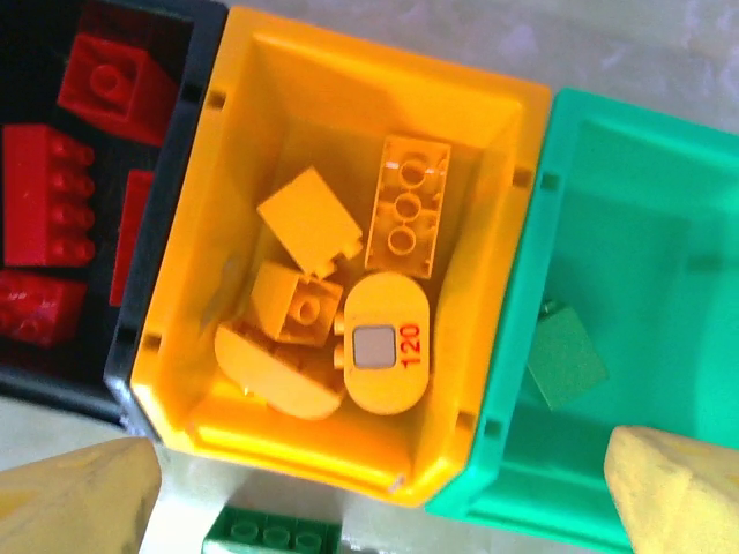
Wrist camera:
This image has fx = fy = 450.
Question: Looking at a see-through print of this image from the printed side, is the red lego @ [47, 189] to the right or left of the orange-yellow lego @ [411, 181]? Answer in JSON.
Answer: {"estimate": "left"}

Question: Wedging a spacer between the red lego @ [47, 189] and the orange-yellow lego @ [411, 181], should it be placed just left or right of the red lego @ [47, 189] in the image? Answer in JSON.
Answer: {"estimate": "right"}

